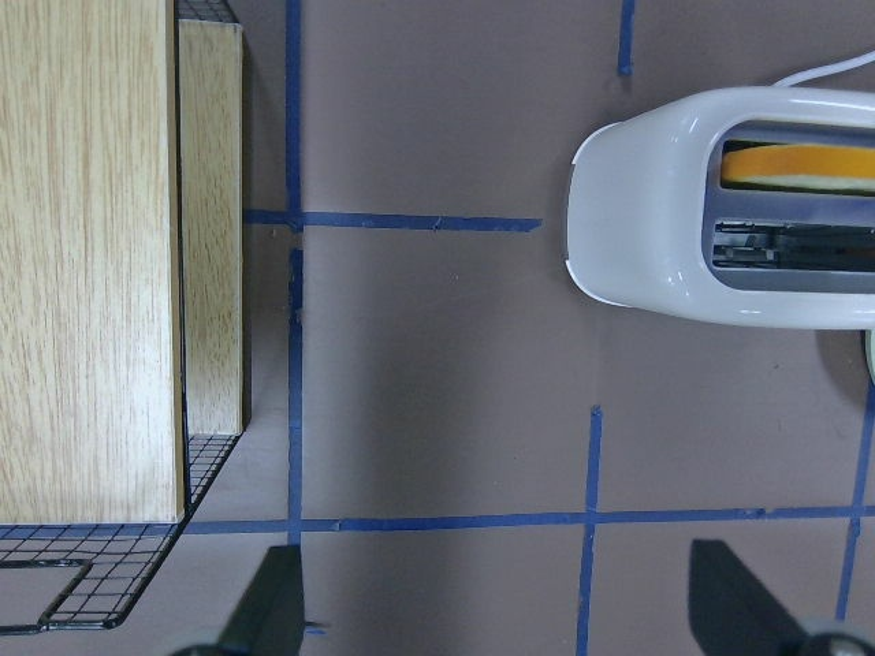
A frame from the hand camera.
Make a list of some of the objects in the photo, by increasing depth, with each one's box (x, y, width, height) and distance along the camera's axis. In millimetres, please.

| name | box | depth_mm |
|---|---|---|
| light wooden board | [0, 0, 183, 523] | 291 |
| orange toy bread slice | [721, 144, 154, 50] | 330 |
| white toaster | [566, 87, 309, 242] | 341 |
| light wooden board | [179, 20, 64, 415] | 435 |

